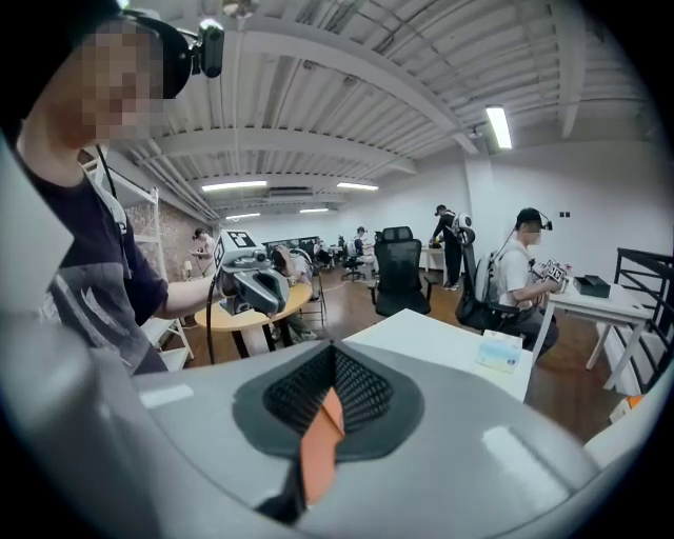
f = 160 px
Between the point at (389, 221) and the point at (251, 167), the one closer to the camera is the point at (251, 167).
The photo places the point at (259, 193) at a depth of 411 cm.
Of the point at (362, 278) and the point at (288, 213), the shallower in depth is the point at (362, 278).
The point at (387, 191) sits 425 cm from the camera.
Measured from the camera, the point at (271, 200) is 418 cm away.
